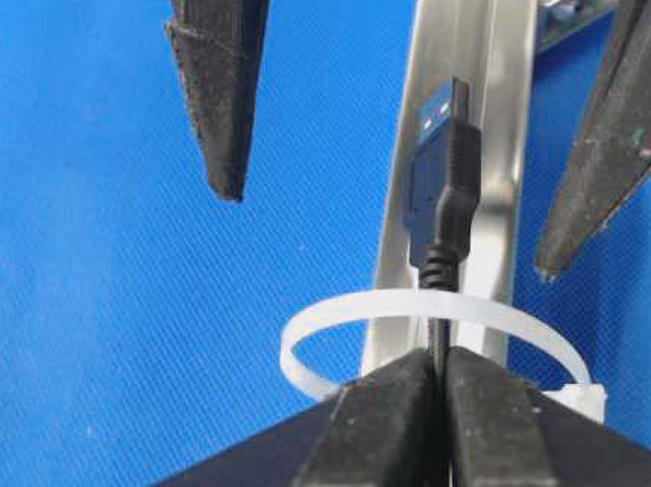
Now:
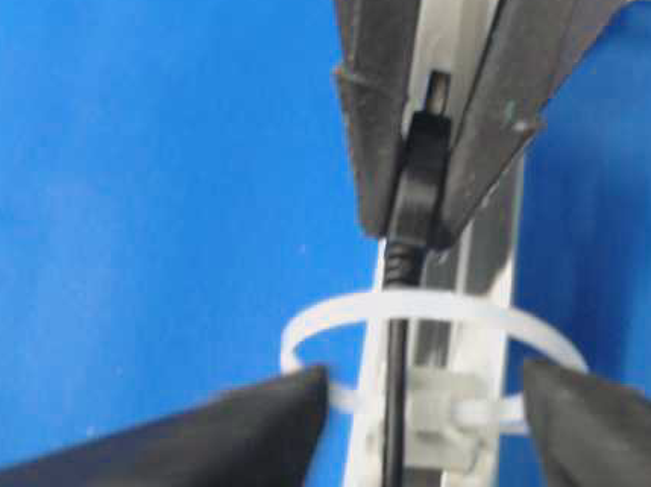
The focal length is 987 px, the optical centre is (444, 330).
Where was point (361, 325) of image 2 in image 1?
[362, 324]
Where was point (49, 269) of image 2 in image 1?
[47, 268]
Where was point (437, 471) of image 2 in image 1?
hidden
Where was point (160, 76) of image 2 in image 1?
[158, 75]
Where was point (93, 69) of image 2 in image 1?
[91, 68]
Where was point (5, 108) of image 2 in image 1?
[3, 107]
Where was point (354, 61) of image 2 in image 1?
moved
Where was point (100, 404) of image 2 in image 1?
[98, 403]
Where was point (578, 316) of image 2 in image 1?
[577, 315]
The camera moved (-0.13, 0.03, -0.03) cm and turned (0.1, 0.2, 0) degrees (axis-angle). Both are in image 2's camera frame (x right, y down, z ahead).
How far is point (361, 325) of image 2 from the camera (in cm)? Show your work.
Same point in image 1: (362, 324)
Lens distortion: small
Corrected for the turn = (362, 324) rotated by (-0.1, -0.2, 0) degrees = (359, 326)
Shift in x = 359 - 361 = -2 px, too small to triangulate
Estimated depth ≈ 23.5 cm
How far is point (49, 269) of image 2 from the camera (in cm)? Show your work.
Same point in image 1: (47, 268)
Lens distortion: small
Corrected for the turn = (47, 268) rotated by (-0.1, -0.2, 0) degrees = (43, 270)
Shift in x = 43 - 49 = -6 px, too small to triangulate
Estimated depth ≈ 23.9 cm
